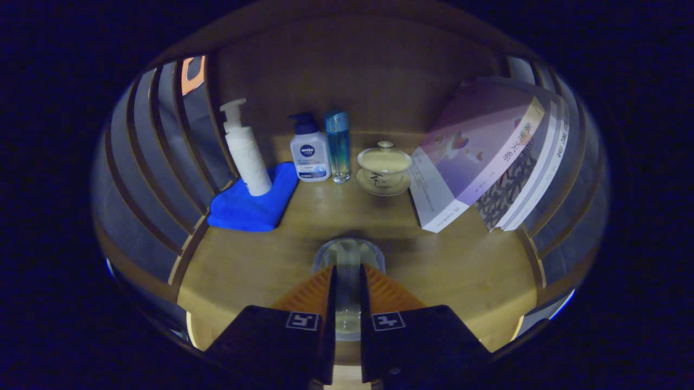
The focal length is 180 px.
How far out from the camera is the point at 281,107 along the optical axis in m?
0.23

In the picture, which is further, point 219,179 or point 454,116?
point 219,179

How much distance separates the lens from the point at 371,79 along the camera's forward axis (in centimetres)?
19.5

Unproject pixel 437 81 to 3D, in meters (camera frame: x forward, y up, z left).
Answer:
(0.178, 0.200, -0.129)

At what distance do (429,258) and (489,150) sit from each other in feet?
0.49

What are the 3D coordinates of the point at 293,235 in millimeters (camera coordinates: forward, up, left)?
(213, -58, 76)

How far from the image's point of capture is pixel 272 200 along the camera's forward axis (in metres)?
0.24

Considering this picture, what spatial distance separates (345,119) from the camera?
219mm

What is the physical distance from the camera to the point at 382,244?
0.652 feet

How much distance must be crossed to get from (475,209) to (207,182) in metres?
0.45

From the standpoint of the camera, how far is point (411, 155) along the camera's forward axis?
28.5cm

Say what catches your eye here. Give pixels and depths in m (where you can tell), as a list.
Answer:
- wooden tabletop (461, 265): 0.160 m
- blue cloth (255, 208): 0.224 m
- clear glass cup (347, 257)

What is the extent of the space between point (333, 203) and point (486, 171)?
208 mm

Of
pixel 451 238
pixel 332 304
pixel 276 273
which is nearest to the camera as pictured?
pixel 332 304

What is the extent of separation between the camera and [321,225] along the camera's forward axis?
0.23 metres

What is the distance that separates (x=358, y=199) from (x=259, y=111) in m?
0.24

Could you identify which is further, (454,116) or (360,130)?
(360,130)

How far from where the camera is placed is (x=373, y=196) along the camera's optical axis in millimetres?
266
